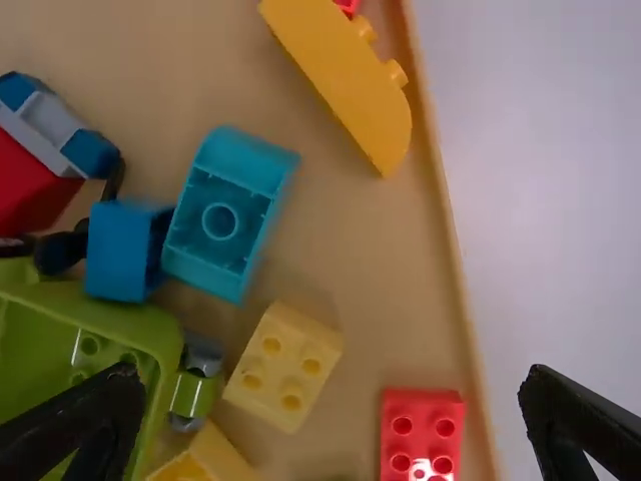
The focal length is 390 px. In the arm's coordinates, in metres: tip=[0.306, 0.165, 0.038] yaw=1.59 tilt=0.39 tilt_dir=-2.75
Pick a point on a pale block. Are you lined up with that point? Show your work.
Pale block: pixel (283, 368)
Spot straight below the gripper: (354, 312)
Gap right in the image ≈ -0.024 m
Gap up in the image ≈ -0.016 m
Image right, in the arm's axes = (cos(yaw), sin(yaw)) = (cos(1.59), sin(1.59)) = (-0.019, 1.000)
Image up, in the arm's axes = (-sin(yaw), cos(yaw)) = (-1.000, -0.019)
Move = gap right · image right + gap up · image up = -0.024 · (-0.019, 1.000) + (-0.016) · (-1.000, -0.019) = (0.016, -0.024) m
New position = tip + move = (0.306, 0.165) + (0.016, -0.024) = (0.322, 0.141) m
Length of the move = √(0.016² + (-0.024)²) = 0.029 m
Lined up (within 0.02 m)? 0.029 ≥ 0.02, so no
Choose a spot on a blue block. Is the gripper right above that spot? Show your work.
Blue block: pixel (123, 250)
Spot straight below the gripper: (354, 312)
Gap right in the image ≈ -0.073 m
Gap up in the image ≈ 0.029 m
Image right, in the arm's axes = (cos(yaw), sin(yaw)) = (cos(1.59), sin(1.59)) = (-0.019, 1.000)
Image up, in the arm's axes = (-sin(yaw), cos(yaw)) = (-1.000, -0.019)
Move = gap right · image right + gap up · image up = -0.073 · (-0.019, 1.000) + 0.029 · (-1.000, -0.019) = (-0.028, -0.074) m
New position = tip + move = (0.306, 0.165) + (-0.028, -0.074) = (0.278, 0.091) m
Length of the move = √((-0.028)² + (-0.074)²) = 0.079 m
Lined up (within 0.02 m)? 0.079 ≥ 0.02, so no
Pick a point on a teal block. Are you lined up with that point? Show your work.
Teal block: pixel (226, 205)
Spot straight below the gripper: (354, 312)
Gap right in the image ≈ -0.041 m
Gap up in the image ≈ 0.044 m
Image right, in the arm's axes = (cos(yaw), sin(yaw)) = (cos(1.59), sin(1.59)) = (-0.019, 1.000)
Image up, in the arm's axes = (-sin(yaw), cos(yaw)) = (-1.000, -0.019)
Move = gap right · image right + gap up · image up = -0.041 · (-0.019, 1.000) + 0.044 · (-1.000, -0.019) = (-0.043, -0.042) m
New position = tip + move = (0.306, 0.165) + (-0.043, -0.042) = (0.263, 0.123) m
Length of the move = √((-0.043)² + (-0.042)²) = 0.060 m
Lined up (within 0.02 m)? 0.060 ≥ 0.02, so no
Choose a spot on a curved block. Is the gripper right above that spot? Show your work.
Curved block: pixel (347, 74)
Spot straight below the gripper: (354, 312)
Gap right in the image ≈ 0.002 m
Gap up in the image ≈ 0.083 m
Image right, in the arm's axes = (cos(yaw), sin(yaw)) = (cos(1.59), sin(1.59)) = (-0.019, 1.000)
Image up, in the arm's axes = (-sin(yaw), cos(yaw)) = (-1.000, -0.019)
Move = gap right · image right + gap up · image up = 0.002 · (-0.019, 1.000) + 0.083 · (-1.000, -0.019) = (-0.083, 0.000) m
New position = tip + move = (0.306, 0.165) + (-0.083, 0.000) = (0.223, 0.165) m
Length of the move = √((-0.083)² + 0.000²) = 0.083 m
Lined up (within 0.02 m)? 0.083 ≥ 0.02, so no
